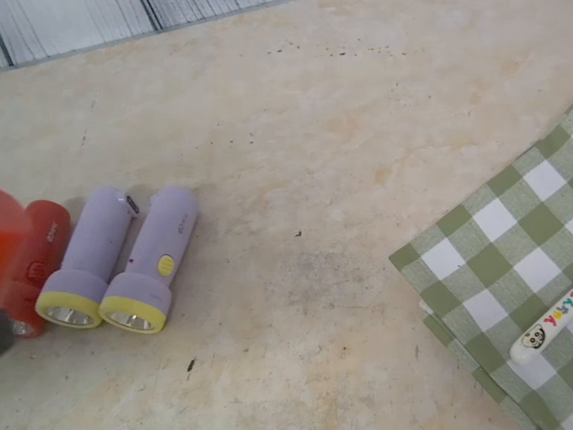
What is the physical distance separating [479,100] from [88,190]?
39.4 cm

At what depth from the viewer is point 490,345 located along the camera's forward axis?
9.59 inches

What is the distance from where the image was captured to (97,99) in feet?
1.919

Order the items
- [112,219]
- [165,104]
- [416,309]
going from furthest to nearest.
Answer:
[165,104], [112,219], [416,309]

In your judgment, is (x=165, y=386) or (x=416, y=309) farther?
(x=165, y=386)

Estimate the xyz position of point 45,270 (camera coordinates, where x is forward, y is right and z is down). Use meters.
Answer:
(0.384, -0.179, 0.045)

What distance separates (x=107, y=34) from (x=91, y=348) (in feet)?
1.361

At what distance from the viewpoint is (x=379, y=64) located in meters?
0.460

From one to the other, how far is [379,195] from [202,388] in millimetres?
201

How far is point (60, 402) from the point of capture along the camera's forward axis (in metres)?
0.370

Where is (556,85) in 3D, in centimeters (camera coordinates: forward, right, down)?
(35.4, 24.7, -11.3)

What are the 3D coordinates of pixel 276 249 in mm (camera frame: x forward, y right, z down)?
(373, -5, 29)

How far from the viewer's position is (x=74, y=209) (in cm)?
47.9

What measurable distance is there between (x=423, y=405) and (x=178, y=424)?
18.0 cm

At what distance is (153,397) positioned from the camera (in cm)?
33.9

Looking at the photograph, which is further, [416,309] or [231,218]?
[231,218]

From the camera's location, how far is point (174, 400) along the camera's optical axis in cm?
33.1

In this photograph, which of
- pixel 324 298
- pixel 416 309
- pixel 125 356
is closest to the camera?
pixel 416 309

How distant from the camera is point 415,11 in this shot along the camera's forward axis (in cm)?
48.4

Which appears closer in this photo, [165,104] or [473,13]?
[473,13]

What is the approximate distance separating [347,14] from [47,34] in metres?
0.391

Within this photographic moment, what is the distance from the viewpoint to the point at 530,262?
0.261 metres

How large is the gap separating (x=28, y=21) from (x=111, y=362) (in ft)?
1.535
